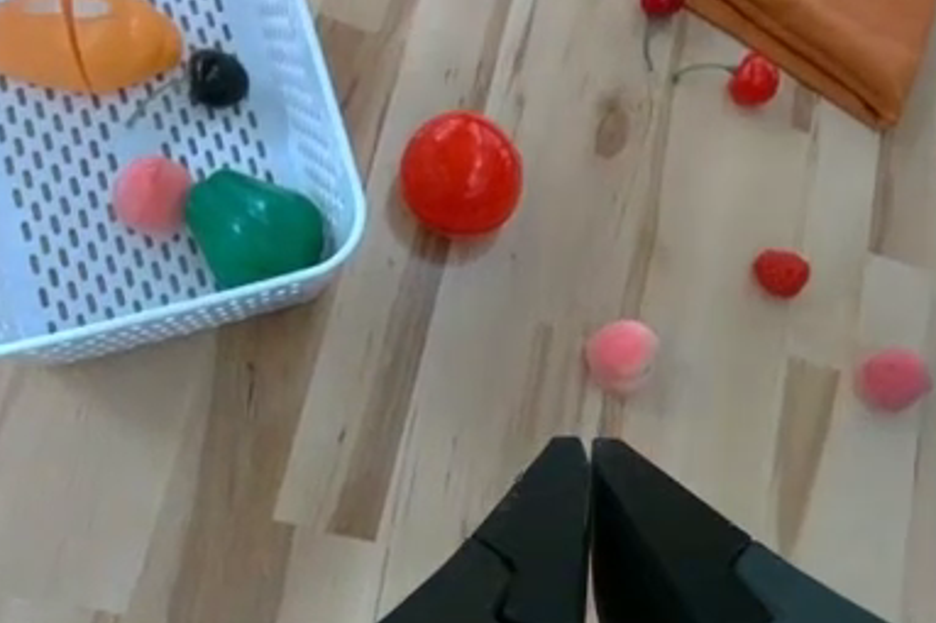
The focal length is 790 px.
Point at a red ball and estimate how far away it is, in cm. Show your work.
Pixel: (460, 172)
Edge pixels: (460, 113), (460, 235)
Span in pixels = 235 - 113 = 122 px
True span ≈ 5.3 cm
Depth = focal length × true span / span in pixels = 790 × 5.3 / 122 = 34.3 cm
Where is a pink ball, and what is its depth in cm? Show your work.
Pixel: (150, 189)
Edge pixels: (142, 227), (160, 156)
Span in pixels = √((160 - 142)² + (227 - 156)²) = 73 px
True span ≈ 3.0 cm
Depth = focal length × true span / span in pixels = 790 × 3.0 / 73 = 32.5 cm
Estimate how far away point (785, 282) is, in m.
0.400
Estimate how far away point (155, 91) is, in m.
0.345
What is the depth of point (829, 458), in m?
0.406
